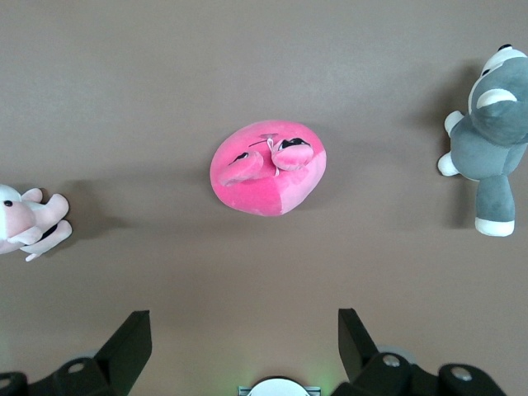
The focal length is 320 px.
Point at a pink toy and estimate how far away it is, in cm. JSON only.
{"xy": [268, 165], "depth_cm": 43.4}
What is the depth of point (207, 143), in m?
0.589
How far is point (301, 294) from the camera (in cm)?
65.2
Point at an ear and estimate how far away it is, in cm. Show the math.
Position in the image: (246, 165)
Edges: (223, 185), (261, 155)
Apparent size = √((261 − 223)² + (185 − 155)²) = 48 px
Physical size ≈ 6.4 cm
Distance = focal length × physical size / apparent size = 320 × 6.4 / 48 = 42.7 cm
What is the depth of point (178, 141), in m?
0.591
